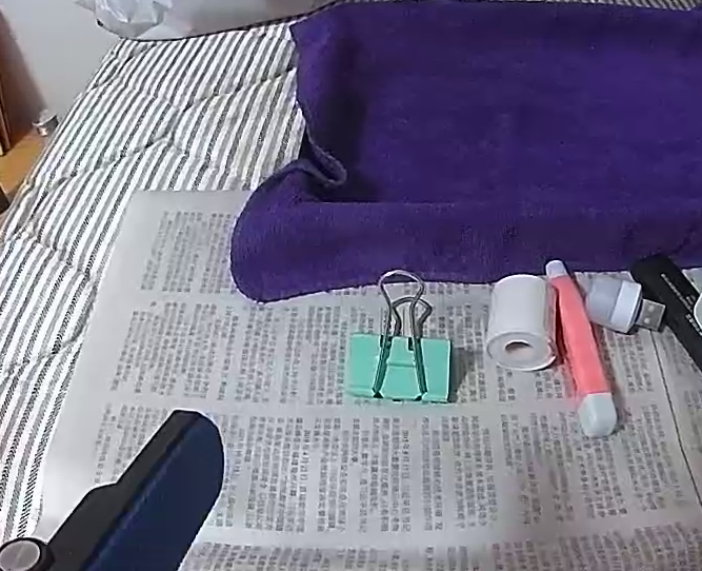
Q1. distance camera pixel (601, 435)
A1. 9.5 in

Q2. the white tape roll located at (520, 323) further from lens than the newspaper located at (420, 555)
True or false?
A2. true

Q3. Tell me if pixel (221, 54) is beyond 9 in from the camera. True or false?
A3. true

Q4. Let me know the depth of the mint binder clip located at (401, 360).
A4. 10.3 in

Q5. Depth ordering question: the purple towel located at (567, 123) in front of the pink highlighter located at (583, 355) relative to the camera? True or false?
A5. false

Q6. Tell me by how much pixel (243, 139) is farther from the camera than pixel (458, 463).
A6. 5.8 in

